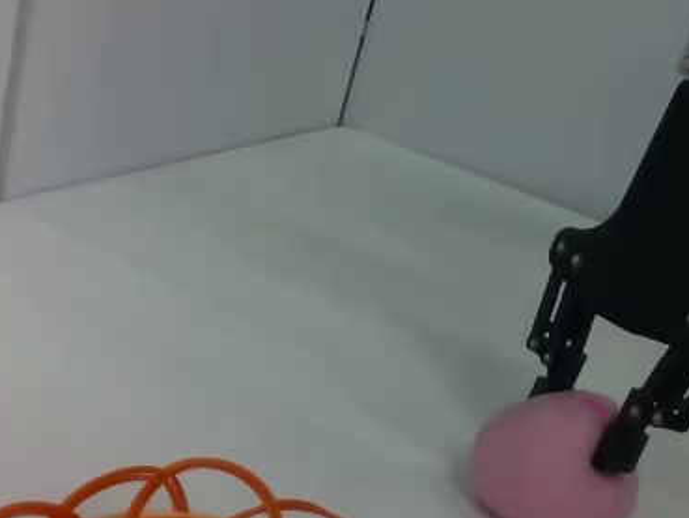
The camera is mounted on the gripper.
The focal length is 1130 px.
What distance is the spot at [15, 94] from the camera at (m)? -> 0.577 meters.
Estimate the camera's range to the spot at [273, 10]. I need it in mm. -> 766 millimeters.
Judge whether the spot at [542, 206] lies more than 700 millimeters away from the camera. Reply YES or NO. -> YES.
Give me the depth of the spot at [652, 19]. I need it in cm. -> 82.5 centimeters.
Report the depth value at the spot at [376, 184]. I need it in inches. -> 31.9 inches.
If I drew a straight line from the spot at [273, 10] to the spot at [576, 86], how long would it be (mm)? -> 243 millimeters.
